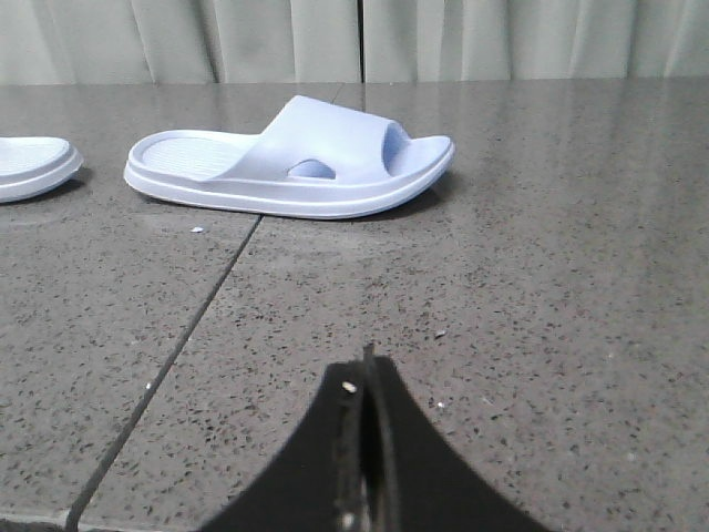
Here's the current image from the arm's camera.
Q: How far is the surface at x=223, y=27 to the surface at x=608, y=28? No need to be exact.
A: 48 cm.
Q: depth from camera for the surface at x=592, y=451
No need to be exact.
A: 19 cm.
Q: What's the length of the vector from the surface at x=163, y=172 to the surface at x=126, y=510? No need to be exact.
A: 25 cm.
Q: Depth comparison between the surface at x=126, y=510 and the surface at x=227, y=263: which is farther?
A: The surface at x=227, y=263.
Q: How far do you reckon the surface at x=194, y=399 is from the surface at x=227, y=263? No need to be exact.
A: 11 cm.
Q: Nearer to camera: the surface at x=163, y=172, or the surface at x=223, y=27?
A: The surface at x=163, y=172.
